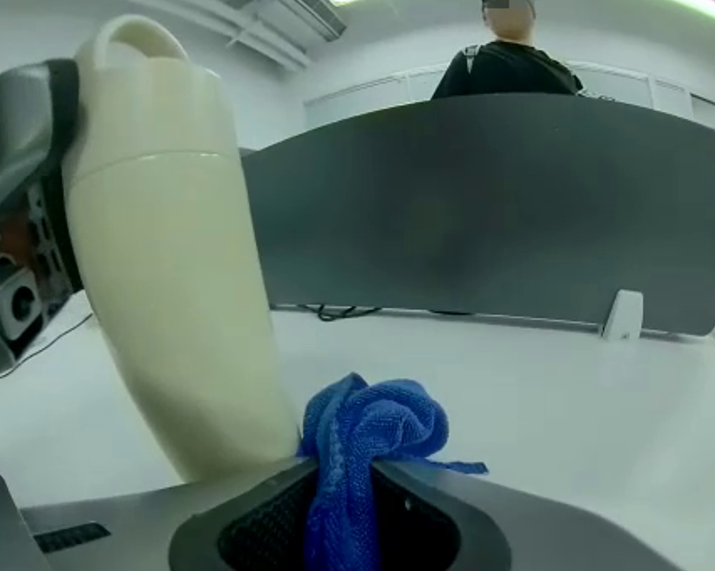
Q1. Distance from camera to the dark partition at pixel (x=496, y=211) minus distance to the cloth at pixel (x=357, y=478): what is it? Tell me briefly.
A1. Roughly 18.4 centimeters.

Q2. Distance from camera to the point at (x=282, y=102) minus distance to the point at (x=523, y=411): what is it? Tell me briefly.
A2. Roughly 243.9 centimeters.

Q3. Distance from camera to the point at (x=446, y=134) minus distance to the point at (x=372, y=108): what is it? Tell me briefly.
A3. Roughly -203.6 centimeters.

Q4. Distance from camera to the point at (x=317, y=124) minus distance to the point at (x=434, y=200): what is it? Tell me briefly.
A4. Roughly 227.0 centimeters.

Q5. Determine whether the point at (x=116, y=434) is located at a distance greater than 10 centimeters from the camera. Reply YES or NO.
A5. YES

